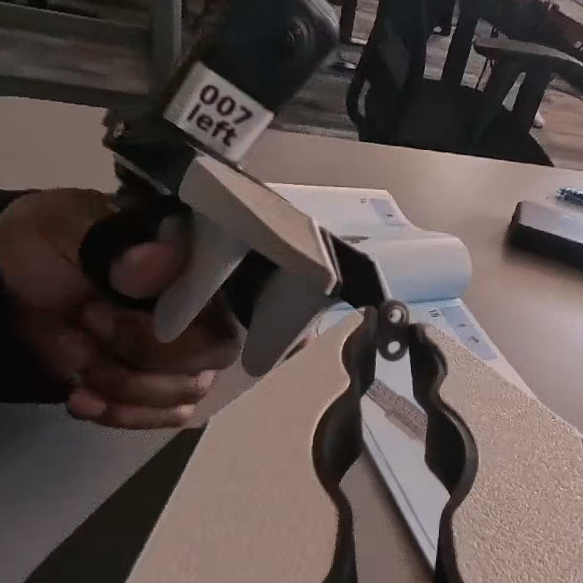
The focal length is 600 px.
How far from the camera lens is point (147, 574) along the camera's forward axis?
0.073m

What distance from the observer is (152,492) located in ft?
0.282

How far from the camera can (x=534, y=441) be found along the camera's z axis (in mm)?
88

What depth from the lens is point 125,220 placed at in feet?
0.717

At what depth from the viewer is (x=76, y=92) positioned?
1.957 m

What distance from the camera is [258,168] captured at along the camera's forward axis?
0.562 metres

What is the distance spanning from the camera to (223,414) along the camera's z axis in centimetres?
10.1

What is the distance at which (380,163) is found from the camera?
612mm
